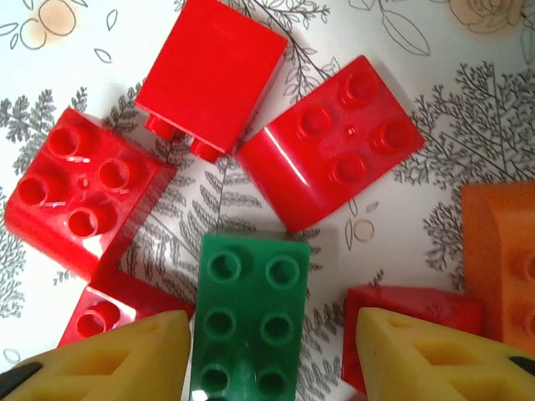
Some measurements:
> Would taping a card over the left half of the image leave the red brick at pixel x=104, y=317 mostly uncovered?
No
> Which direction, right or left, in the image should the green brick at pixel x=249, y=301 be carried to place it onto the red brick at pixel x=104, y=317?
Left
